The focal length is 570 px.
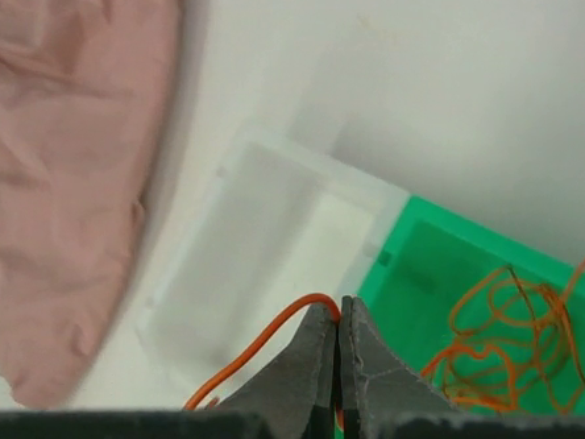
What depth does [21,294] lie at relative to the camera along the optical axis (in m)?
0.496

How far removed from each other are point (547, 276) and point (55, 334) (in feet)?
1.250

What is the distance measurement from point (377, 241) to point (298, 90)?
0.627ft

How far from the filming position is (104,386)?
1.479 feet

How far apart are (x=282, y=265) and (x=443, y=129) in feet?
0.467

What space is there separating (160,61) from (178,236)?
14.4 centimetres

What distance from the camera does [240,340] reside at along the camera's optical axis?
398 mm

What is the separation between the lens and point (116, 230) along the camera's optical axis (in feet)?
1.472

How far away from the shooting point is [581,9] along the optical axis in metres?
0.343

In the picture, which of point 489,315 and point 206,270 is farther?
point 206,270

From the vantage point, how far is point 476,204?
1.120 feet

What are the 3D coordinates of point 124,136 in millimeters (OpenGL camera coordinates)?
(-131, 65, -467)

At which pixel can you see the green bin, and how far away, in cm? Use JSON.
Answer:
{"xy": [418, 263], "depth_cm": 28.6}

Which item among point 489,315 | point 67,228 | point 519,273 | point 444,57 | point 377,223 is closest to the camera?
point 519,273

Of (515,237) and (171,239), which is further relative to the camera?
(171,239)

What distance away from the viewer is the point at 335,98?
0.417 metres

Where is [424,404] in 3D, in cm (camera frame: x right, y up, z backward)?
(1.9, -2.6, -7.7)

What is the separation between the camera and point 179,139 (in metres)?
0.483
